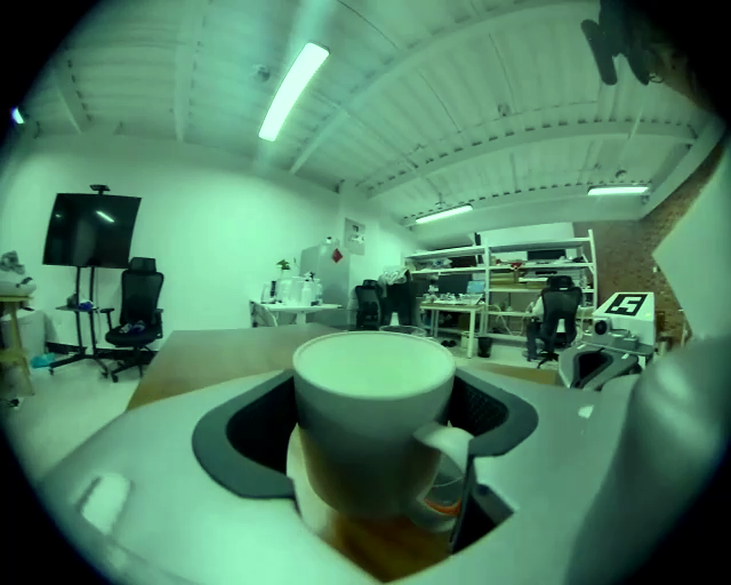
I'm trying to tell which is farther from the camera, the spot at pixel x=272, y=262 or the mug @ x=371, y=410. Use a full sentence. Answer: When the spot at pixel x=272, y=262 and the mug @ x=371, y=410 are compared by camera distance, the farther is the spot at pixel x=272, y=262.
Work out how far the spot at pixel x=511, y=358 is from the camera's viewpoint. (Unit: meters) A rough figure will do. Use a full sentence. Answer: In this image, the depth of the spot at pixel x=511, y=358 is roughly 2.0 metres.
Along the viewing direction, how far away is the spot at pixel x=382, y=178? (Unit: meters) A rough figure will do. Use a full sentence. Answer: The range from the camera to the spot at pixel x=382, y=178 is 2.9 metres.
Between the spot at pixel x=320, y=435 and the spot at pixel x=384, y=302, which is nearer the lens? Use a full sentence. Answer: In the comparison between the spot at pixel x=384, y=302 and the spot at pixel x=320, y=435, the closer to the camera is the spot at pixel x=320, y=435.
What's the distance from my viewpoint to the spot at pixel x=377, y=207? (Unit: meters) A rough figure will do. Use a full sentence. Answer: In camera coordinates, the spot at pixel x=377, y=207 has a depth of 3.6 metres.
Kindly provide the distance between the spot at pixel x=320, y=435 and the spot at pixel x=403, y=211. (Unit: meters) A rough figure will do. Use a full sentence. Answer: Measured in 3D, the distance from the spot at pixel x=320, y=435 to the spot at pixel x=403, y=211 is 4.6 metres.
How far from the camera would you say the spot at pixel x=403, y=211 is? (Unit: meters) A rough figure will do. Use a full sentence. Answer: The spot at pixel x=403, y=211 sits 4.1 metres from the camera.
